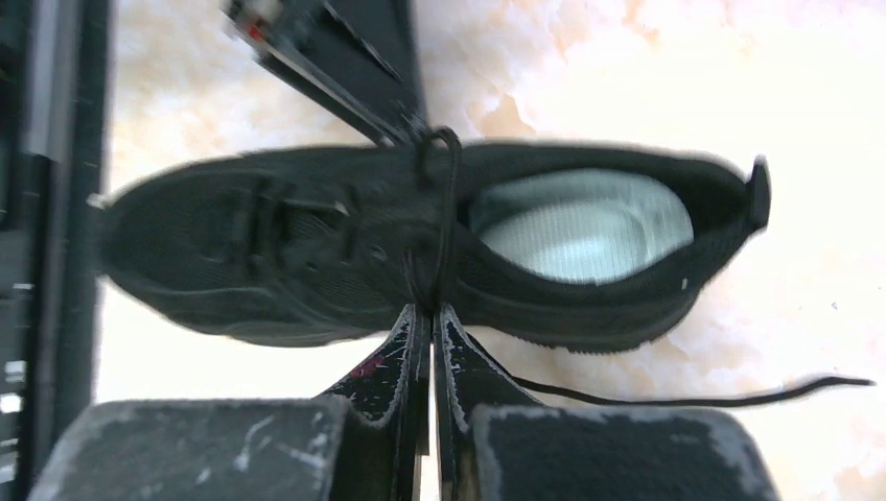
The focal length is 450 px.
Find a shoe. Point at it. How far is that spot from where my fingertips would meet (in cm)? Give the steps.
Where the fingertips would meet: pixel (431, 316), depth ≈ 14.9 cm
Shoe: pixel (262, 244), depth ≈ 17.2 cm
Forward = object depth − fingertip depth = 17.2 − 14.9 = 2.3 cm
Right of the fingertips ≈ -6.5 cm
Down from the fingertips ≈ -2.4 cm
Distance = √(forward² + right² + down²) = √(2.3² + (-6.5)² + (-2.4)²) = 7.3 cm
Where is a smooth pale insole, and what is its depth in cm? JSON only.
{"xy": [582, 224], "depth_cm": 18.3}
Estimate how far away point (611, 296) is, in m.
0.159
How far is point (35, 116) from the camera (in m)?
0.279
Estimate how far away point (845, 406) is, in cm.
22.5
